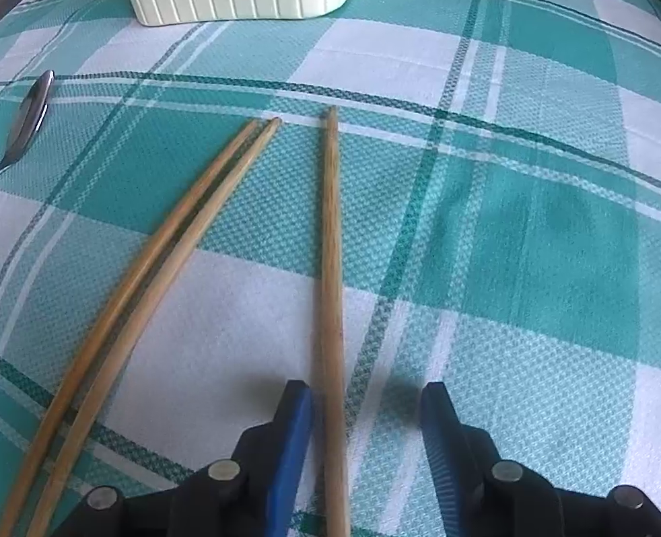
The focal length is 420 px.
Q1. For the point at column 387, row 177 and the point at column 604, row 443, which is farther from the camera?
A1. The point at column 387, row 177 is further away.

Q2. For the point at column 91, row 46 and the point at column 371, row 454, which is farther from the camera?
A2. The point at column 91, row 46 is further away.

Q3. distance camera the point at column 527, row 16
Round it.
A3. 22 cm or so.

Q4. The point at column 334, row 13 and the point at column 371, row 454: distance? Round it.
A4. It's about 25 cm.

